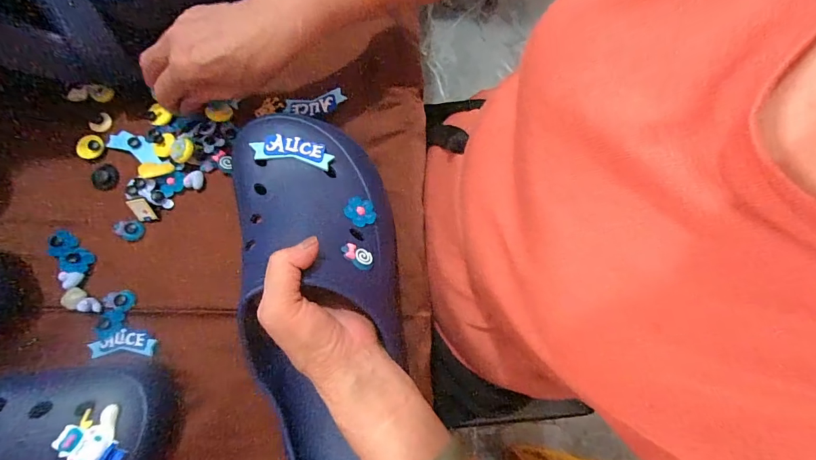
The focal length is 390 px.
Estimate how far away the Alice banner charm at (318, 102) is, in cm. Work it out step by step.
Opposite edges: (282, 113), (347, 97)
Physical size ≈ 6.5 cm
Size in pixels = sqrt((347 - 282)^2 + (113 - 97)^2) = 67 px
Distance from the camera = focal length * physical size / size in pixels = 390 * 6.5 / 67 = 37.8 cm
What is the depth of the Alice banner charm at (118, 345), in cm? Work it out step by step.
Opposite edges: (87, 345), (158, 342)
Physical size ≈ 6.1 cm
Size in pixels = sqrt((158 - 87)^2 + (345 - 342)^2) = 71 px
Distance from the camera = focal length * physical size / size in pixels = 390 * 6.1 / 71 = 33.5 cm
